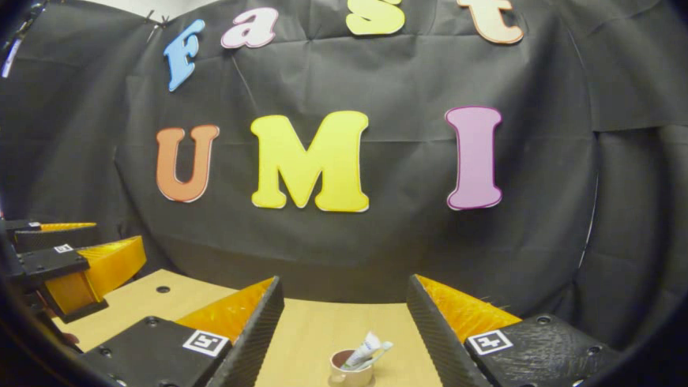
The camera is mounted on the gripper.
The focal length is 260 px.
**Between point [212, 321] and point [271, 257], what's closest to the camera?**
Point [212, 321]

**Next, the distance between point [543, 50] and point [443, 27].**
37.0 centimetres

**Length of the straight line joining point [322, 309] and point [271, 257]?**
22.9 centimetres

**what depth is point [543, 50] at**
50.9 centimetres

